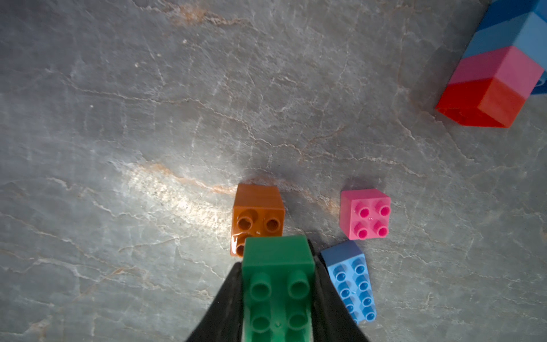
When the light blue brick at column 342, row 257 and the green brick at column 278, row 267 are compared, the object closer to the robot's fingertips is the green brick.
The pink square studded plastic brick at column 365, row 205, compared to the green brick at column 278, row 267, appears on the right side in the image.
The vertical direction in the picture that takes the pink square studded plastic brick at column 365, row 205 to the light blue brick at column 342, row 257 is down.
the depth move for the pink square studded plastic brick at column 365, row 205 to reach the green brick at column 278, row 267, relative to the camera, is closer
